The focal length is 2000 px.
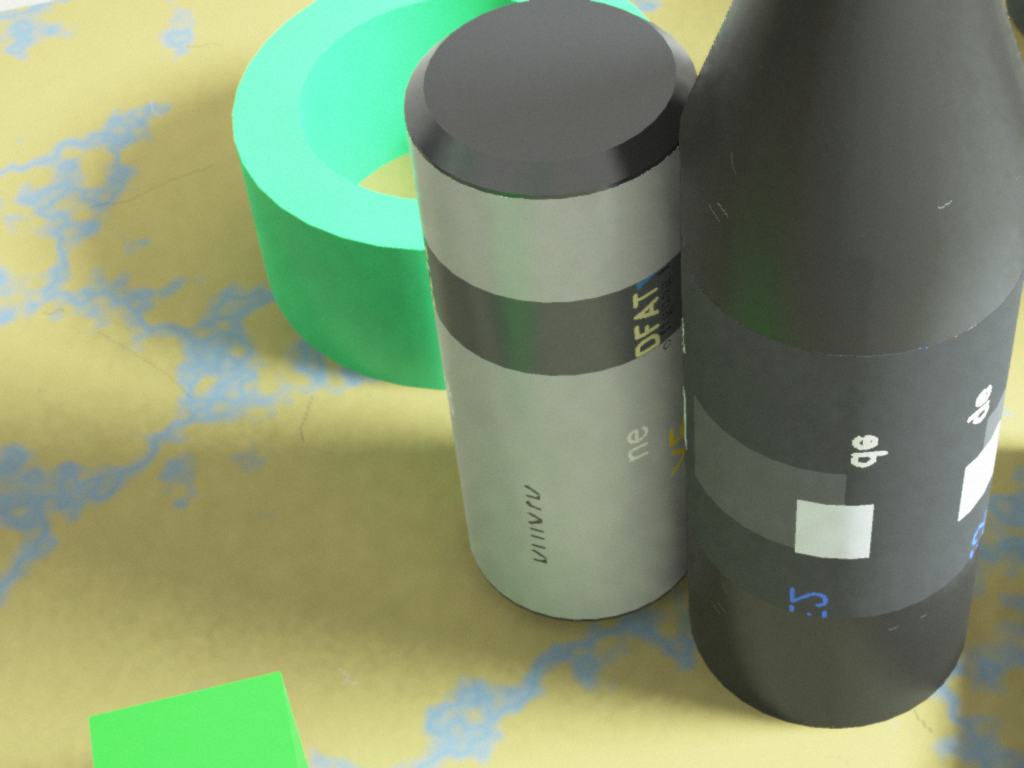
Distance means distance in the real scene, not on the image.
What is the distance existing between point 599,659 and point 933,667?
0.232ft

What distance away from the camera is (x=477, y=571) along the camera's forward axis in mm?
451

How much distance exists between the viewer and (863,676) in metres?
0.402

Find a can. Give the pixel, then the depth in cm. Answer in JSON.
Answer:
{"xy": [560, 296], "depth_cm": 35.9}

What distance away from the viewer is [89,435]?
487mm

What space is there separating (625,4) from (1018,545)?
16.7cm

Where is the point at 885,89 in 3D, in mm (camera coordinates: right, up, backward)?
(56, 44, -300)

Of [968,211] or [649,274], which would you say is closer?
[968,211]

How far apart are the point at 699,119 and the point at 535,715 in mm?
152

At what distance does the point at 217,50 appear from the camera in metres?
0.583

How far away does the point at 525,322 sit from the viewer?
0.365 meters

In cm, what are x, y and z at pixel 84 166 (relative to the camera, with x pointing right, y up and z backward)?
(-11.8, 6.0, -55.3)

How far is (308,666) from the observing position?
43.7 cm

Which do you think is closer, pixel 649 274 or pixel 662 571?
pixel 649 274

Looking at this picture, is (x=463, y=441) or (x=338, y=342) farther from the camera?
(x=338, y=342)

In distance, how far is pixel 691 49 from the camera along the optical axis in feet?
1.858

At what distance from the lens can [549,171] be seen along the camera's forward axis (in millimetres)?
340

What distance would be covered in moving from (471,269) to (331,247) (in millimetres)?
107
